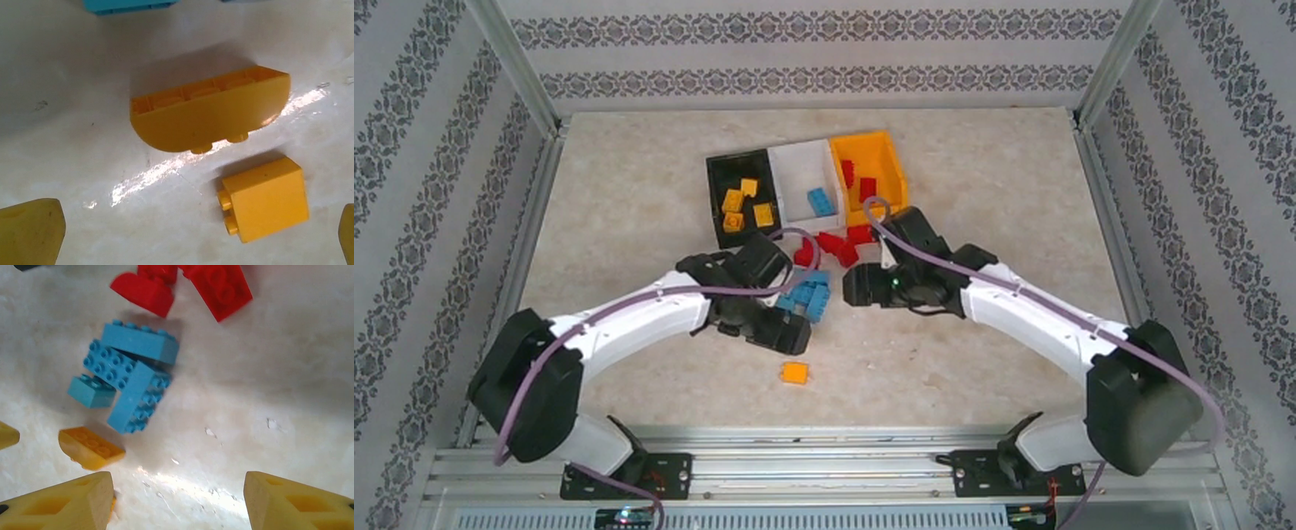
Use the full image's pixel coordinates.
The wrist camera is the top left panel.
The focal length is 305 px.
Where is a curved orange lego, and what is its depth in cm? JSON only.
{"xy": [209, 109], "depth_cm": 11.4}
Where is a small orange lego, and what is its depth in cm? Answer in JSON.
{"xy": [264, 197], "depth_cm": 14.9}
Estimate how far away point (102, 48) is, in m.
0.131
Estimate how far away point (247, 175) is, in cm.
15.5
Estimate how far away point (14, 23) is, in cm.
12.1
